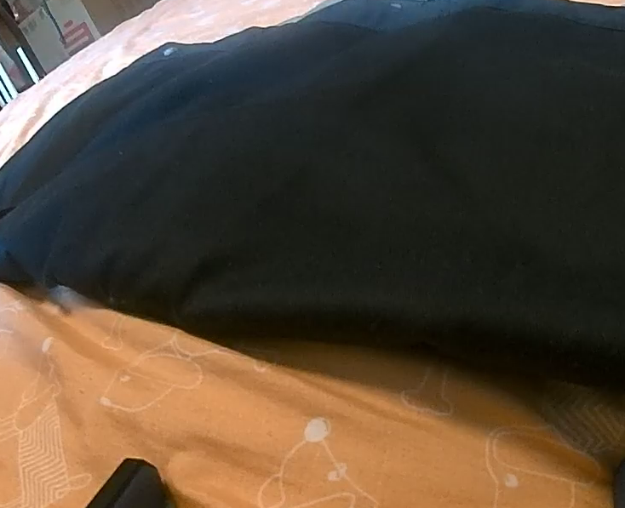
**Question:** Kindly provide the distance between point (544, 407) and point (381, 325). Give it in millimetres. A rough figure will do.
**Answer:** about 41 mm

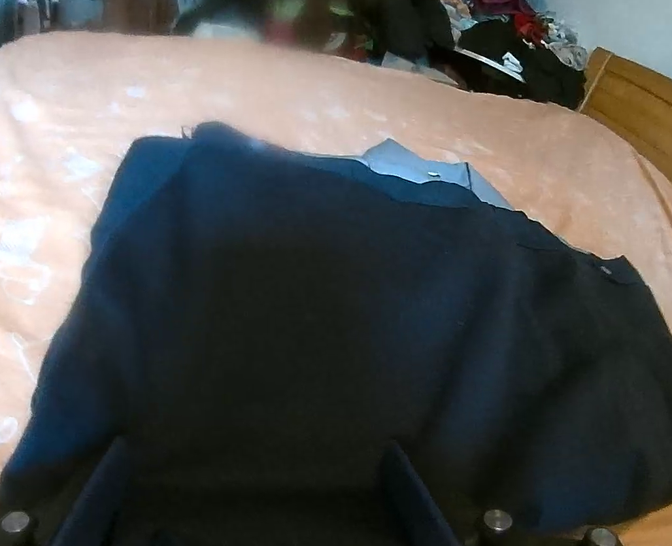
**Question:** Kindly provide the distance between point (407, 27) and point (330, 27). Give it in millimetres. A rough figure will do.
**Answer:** about 324 mm

